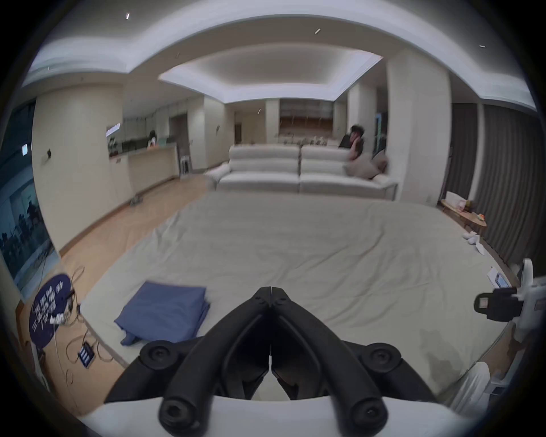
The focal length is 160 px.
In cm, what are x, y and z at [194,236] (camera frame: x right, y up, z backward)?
(-33.8, -7.5, -63.8)

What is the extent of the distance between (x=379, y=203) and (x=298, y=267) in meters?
0.908

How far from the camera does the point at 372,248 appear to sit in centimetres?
55.7

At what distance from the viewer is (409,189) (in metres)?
1.554

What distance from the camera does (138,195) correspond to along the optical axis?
2634 mm

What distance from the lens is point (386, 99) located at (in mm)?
2808

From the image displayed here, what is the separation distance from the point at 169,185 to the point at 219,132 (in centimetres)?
277.1

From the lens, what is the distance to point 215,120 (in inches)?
175.82

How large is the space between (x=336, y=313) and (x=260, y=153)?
8.169 ft

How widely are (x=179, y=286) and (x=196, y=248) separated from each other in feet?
0.662

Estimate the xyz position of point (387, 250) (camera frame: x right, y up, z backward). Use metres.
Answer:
(0.458, -0.127, -0.538)

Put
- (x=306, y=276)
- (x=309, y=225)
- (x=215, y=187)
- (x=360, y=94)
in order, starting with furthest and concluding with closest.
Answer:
(x=360, y=94), (x=215, y=187), (x=309, y=225), (x=306, y=276)

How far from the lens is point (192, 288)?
14.83 inches

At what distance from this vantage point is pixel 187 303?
31.8 centimetres

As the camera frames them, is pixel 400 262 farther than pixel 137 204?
No

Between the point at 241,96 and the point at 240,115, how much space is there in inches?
64.32

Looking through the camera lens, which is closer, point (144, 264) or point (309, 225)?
point (144, 264)

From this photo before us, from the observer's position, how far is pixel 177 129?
14.275ft

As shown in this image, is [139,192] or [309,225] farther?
[139,192]

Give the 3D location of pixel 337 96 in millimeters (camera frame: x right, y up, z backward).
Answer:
(2019, 3878, -3866)

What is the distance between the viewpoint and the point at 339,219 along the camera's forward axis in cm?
78.5

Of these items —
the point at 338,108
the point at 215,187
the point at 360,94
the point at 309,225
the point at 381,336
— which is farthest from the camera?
the point at 338,108

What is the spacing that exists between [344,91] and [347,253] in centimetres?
490.7
